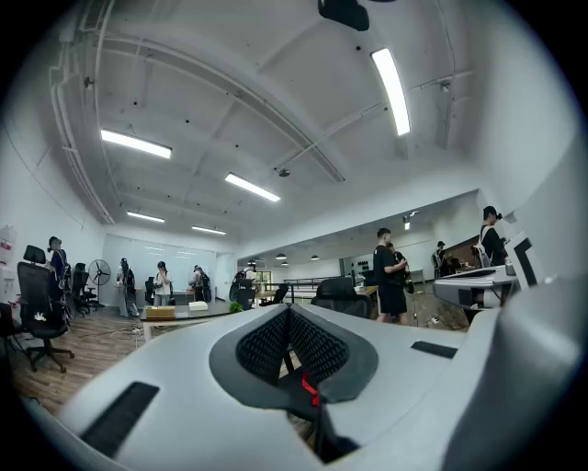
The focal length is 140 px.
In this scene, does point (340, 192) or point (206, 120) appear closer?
point (206, 120)

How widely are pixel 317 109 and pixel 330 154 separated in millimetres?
911

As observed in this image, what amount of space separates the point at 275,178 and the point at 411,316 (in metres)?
4.781

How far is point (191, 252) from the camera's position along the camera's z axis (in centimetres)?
491.8

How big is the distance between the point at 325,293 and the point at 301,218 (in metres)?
3.166

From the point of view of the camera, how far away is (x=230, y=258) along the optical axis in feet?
20.501

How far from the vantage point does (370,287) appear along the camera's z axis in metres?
2.909

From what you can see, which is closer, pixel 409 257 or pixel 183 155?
pixel 183 155

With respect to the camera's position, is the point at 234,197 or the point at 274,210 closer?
the point at 234,197

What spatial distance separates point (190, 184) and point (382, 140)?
192.30 inches

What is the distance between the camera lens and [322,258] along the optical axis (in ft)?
22.951

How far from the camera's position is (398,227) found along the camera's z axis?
624.8cm

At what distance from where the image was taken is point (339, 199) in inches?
130.90

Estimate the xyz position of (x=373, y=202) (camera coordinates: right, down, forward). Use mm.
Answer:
(1761, -716, 2733)

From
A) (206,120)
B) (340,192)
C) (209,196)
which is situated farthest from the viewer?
(209,196)

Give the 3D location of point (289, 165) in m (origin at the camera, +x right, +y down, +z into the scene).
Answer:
(-0.066, -1.635, 3.004)

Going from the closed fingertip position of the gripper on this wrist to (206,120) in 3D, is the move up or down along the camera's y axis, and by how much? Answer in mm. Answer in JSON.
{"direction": "up", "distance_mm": 2047}

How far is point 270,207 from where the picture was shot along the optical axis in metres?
5.060

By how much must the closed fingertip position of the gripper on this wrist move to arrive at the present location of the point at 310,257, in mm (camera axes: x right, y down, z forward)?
(883, 1051, 6911)

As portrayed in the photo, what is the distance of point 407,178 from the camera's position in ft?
7.468

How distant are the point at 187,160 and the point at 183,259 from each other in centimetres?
389.3

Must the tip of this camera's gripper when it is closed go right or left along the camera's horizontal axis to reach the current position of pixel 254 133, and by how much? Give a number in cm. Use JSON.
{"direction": "left", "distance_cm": 71.1}

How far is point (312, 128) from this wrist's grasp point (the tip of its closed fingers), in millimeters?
2650

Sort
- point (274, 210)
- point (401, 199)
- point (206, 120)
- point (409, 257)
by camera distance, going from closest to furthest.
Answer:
point (206, 120) → point (401, 199) → point (274, 210) → point (409, 257)

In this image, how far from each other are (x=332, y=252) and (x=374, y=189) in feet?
14.932

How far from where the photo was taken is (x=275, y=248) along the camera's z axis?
4.736 metres

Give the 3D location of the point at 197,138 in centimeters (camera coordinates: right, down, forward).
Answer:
(-184.0, -189.2, 205.4)
